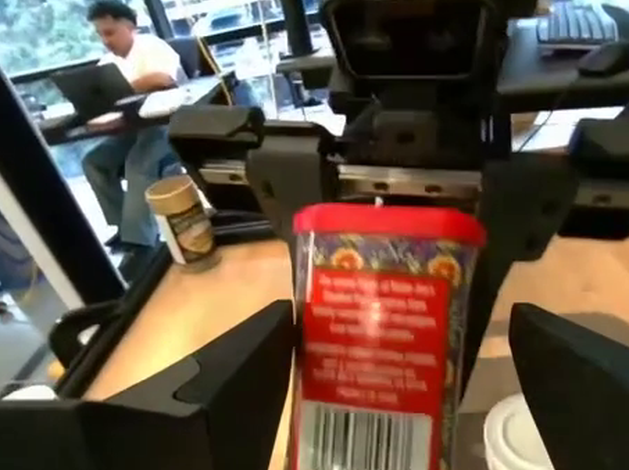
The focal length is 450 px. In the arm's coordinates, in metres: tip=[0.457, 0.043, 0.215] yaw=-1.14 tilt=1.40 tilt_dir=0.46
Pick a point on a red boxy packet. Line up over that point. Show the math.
Red boxy packet: pixel (385, 257)
Where the gripper would land: (392, 324)
Gap right in the picture ≈ 0.000 m
Gap up in the picture ≈ 0.001 m
Picture right, in the arm's axes = (cos(yaw), sin(yaw)) = (cos(-1.14), sin(-1.14)) = (0.418, -0.909)
Picture up, in the arm's axes = (-sin(yaw), cos(yaw)) = (0.909, 0.418)
Move = gap right × picture right + gap up × picture up = 0.000 × (0.418, -0.909) + 0.001 × (0.909, 0.418) = (0.001, 0.000) m
New position = tip + move = (0.457, 0.043) + (0.001, 0.000) = (0.458, 0.043) m
Distance to move = √(0.001² + 0.000²) = 0.001 m
Lined up to begin with (within 0.02 m)? 0.001 < 0.02, so yes
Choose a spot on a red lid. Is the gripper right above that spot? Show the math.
Red lid: pixel (326, 218)
Where the gripper would land: (392, 324)
Gap right in the picture ≈ -0.012 m
Gap up in the picture ≈ 0.010 m
Picture right, in the arm's axes = (cos(yaw), sin(yaw)) = (cos(-1.14), sin(-1.14)) = (0.418, -0.909)
Picture up, in the arm's axes = (-sin(yaw), cos(yaw)) = (0.909, 0.418)
Move = gap right × picture right + gap up × picture up = -0.012 × (0.418, -0.909) + 0.010 × (0.909, 0.418) = (0.004, 0.015) m
New position = tip + move = (0.457, 0.043) + (0.004, 0.015) = (0.461, 0.058) m
Distance to move = √(0.004² + 0.015²) = 0.016 m
Lined up (within 0.02 m)? 0.016 < 0.02, so yes
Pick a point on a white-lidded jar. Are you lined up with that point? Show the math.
White-lidded jar: pixel (518, 462)
Where the gripper would land: (392, 324)
Gap right in the picture ≈ 0.039 m
Gap up in the picture ≈ 0.030 m (measured in the arm's xy plane; from this camera angle, the point appears below the landing spot)
Picture right, in the arm's axes = (cos(yaw), sin(yaw)) = (cos(-1.14), sin(-1.14)) = (0.418, -0.909)
Picture up, in the arm's axes = (-sin(yaw), cos(yaw)) = (0.909, 0.418)
Move = gap right × picture right + gap up × picture up = 0.039 × (0.418, -0.909) + 0.030 × (0.909, 0.418) = (0.044, -0.023) m
New position = tip + move = (0.457, 0.043) + (0.044, -0.023) = (0.501, 0.020) m
Distance to move = √(0.044² + (-0.023)²) = 0.050 m
Lined up (within 0.02 m)? 0.050 ≥ 0.02, so no
